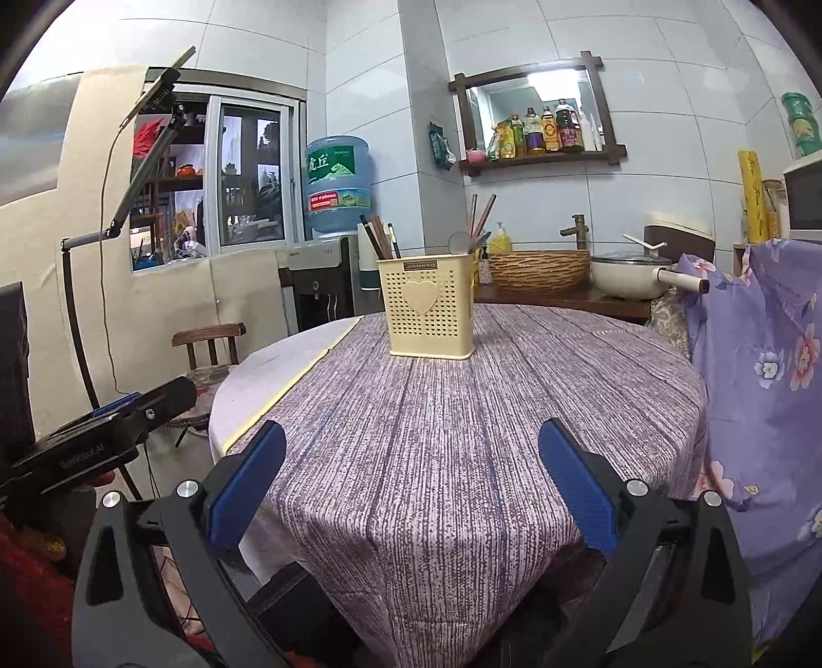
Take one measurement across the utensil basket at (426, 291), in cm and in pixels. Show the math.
Physical size ≈ 13.4 cm
Opposite edges: (385, 309), (472, 306)
Size in pixels = √((472 - 385)² + (309 - 306)²) = 87 px
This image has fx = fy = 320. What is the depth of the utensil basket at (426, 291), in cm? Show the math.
Distance = focal length · physical size / size in pixels = 320 · 13.4 / 87 = 49.3 cm
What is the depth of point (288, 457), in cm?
25.3
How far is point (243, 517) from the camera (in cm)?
7.2
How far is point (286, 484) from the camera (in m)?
0.214
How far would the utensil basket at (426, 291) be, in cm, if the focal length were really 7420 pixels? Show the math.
Distance = focal length · physical size / size in pixels = 7420 · 13.4 / 87 = 1142.9 cm
